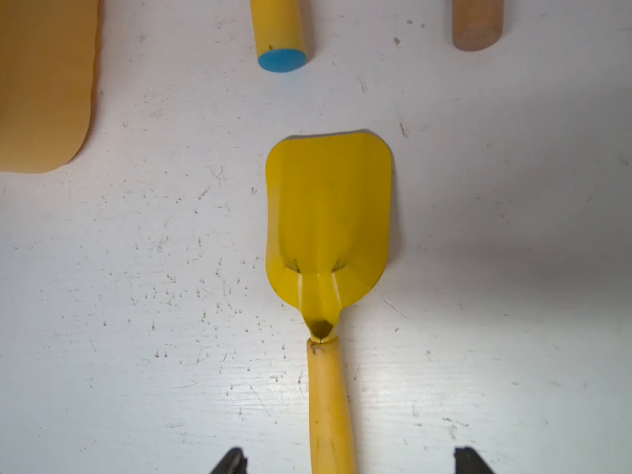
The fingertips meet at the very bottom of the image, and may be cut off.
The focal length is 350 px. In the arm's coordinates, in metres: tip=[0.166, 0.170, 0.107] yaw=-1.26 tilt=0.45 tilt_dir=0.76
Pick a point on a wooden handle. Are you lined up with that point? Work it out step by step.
Wooden handle: at (331, 428)
Spot straight below the gripper: (384, 356)
Error right in the picture ≈ -0.024 m
Error up in the picture ≈ -0.028 m
Picture right, in the arm's axes = (cos(yaw), sin(yaw)) = (cos(-1.26), sin(-1.26)) = (0.306, -0.952)
Picture up, in the arm's axes = (-sin(yaw), cos(yaw)) = (0.952, 0.306)
Move = error right * picture right + error up * picture up = -0.024 * (0.306, -0.952) + (-0.028) * (0.952, 0.306) = (-0.034, 0.014) m
New position = tip + move = (0.166, 0.170) + (-0.034, 0.014) = (0.132, 0.184) m
Distance to move = sqrt((-0.034)^2 + 0.014^2) = 0.037 m
Lined up (within 0.02 m)? 0.037 >= 0.02, so no
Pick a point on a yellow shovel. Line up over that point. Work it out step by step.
Yellow shovel: at (327, 174)
Spot straight below the gripper: (384, 356)
Error right in the picture ≈ -0.029 m
Error up in the picture ≈ 0.091 m
Picture right, in the arm's axes = (cos(yaw), sin(yaw)) = (cos(-1.26), sin(-1.26)) = (0.306, -0.952)
Picture up, in the arm's axes = (-sin(yaw), cos(yaw)) = (0.952, 0.306)
Move = error right * picture right + error up * picture up = -0.029 * (0.306, -0.952) + 0.091 * (0.952, 0.306) = (0.078, 0.055) m
New position = tip + move = (0.166, 0.170) + (0.078, 0.055) = (0.244, 0.225) m
Distance to move = sqrt(0.078^2 + 0.055^2) = 0.095 m
Already lined up (within 0.02 m)? 0.095 >= 0.02, so no
